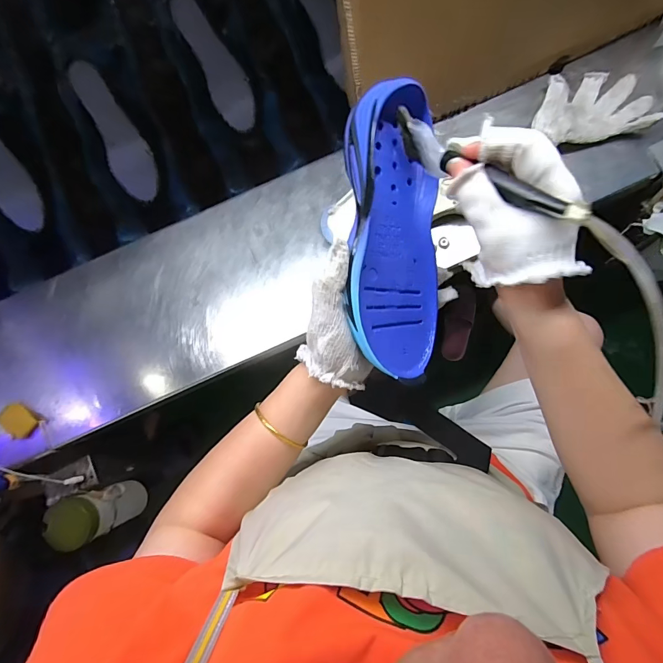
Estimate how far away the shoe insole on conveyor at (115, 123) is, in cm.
59.6
